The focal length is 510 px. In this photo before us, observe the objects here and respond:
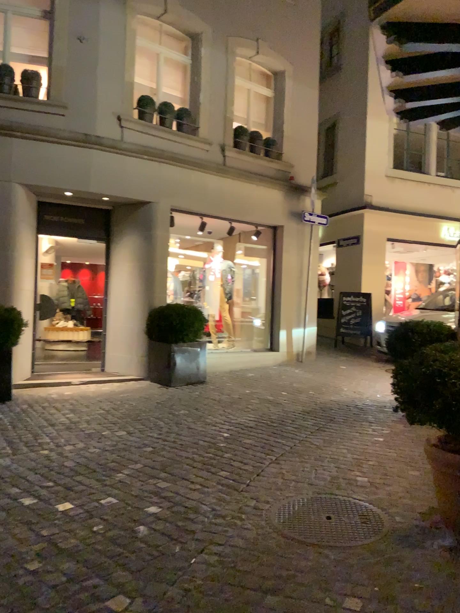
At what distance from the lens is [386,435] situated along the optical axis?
4.52 metres

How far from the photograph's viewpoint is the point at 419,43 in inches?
134

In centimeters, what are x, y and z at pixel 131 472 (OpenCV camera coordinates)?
(-69, 122, 361)

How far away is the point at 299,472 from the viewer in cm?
367

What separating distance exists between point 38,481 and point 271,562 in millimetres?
1731

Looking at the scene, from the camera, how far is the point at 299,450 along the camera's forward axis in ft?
13.6

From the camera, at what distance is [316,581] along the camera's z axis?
229 cm

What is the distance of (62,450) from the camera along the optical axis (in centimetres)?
401

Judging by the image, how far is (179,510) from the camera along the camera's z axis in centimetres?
301

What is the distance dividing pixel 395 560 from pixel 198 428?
250 centimetres

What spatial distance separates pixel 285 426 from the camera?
484 cm

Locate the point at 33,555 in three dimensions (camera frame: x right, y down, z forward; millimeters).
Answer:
(-950, 1244, 2471)

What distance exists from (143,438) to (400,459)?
2110 mm

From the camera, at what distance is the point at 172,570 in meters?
2.39

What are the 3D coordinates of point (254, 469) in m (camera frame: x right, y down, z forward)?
(0.18, 1.24, 3.71)
